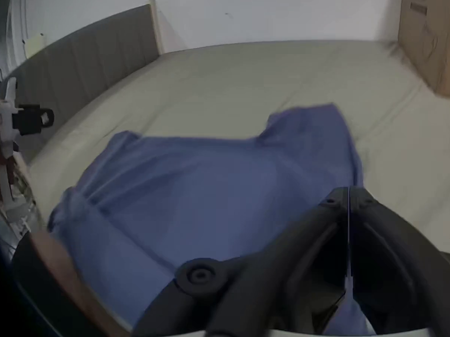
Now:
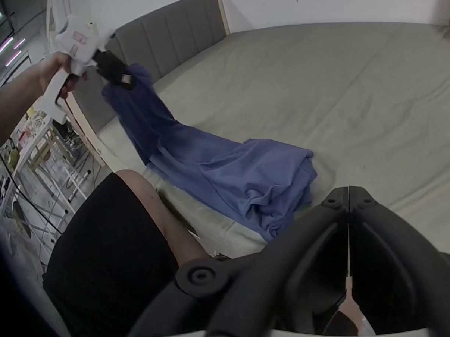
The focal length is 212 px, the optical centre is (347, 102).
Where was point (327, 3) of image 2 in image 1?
[263, 19]
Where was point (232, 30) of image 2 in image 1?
[165, 50]
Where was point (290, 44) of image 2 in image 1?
[215, 67]
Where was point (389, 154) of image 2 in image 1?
hidden
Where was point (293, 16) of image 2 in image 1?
[227, 35]
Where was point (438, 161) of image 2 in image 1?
hidden
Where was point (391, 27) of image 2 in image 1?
[332, 45]
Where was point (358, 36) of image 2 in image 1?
[291, 57]
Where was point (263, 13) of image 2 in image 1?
[197, 31]
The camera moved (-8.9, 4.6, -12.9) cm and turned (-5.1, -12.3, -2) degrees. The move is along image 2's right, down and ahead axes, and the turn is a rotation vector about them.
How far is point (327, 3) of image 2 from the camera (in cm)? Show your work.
In image 1: (263, 19)
Lens distortion: too large to triangulate
Depth by eye: about 118.7 cm
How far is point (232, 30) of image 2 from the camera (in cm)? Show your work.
In image 1: (165, 50)
Lens distortion: too large to triangulate
Depth by eye: about 140.0 cm
